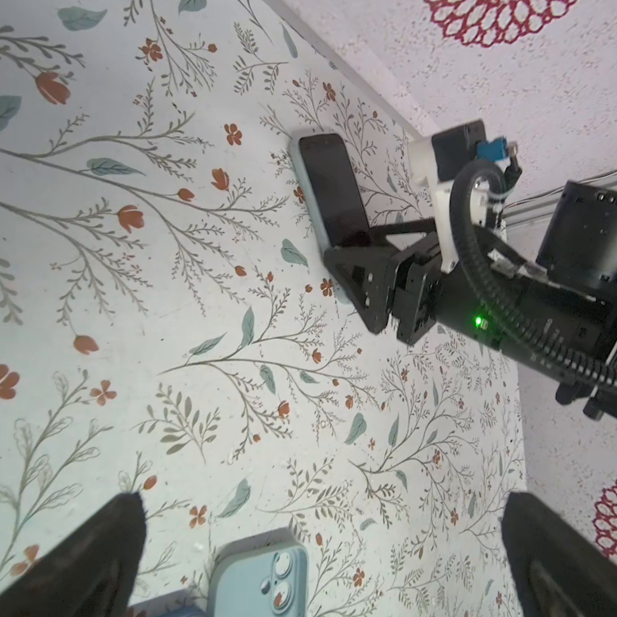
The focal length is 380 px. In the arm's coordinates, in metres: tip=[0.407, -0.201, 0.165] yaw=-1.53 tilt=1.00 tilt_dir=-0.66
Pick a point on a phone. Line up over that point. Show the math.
Phone: pixel (330, 185)
Where the gripper would land: (106, 451)
Offset right in the image ≈ 0.164 m
Offset up in the image ≈ 0.208 m
Image right, in the arm's axes = (cos(yaw), sin(yaw)) = (cos(-1.53), sin(-1.53)) = (0.041, -0.999)
Image up, in the arm's axes = (-sin(yaw), cos(yaw)) = (0.999, 0.041)
Move = offset right · image right + offset up · image up = 0.164 · (0.041, -0.999) + 0.208 · (0.999, 0.041) = (0.215, -0.155) m
Target = tip + move = (0.407, -0.201) + (0.215, -0.155) = (0.622, -0.356) m
Distance to move = √(0.215² + (-0.155)²) = 0.265 m
Lined up before the move (within 0.02 m)? 0.265 ≥ 0.02, so no
